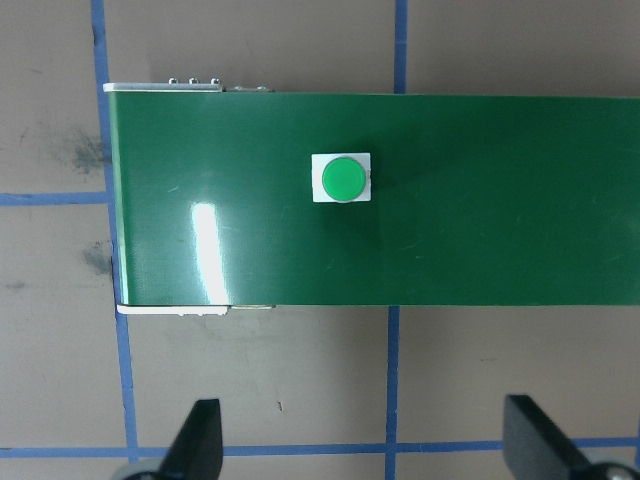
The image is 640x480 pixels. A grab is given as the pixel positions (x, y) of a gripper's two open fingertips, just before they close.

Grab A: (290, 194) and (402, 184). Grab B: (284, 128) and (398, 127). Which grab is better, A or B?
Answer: A

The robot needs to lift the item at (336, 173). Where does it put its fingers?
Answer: [[331, 215], [362, 137]]

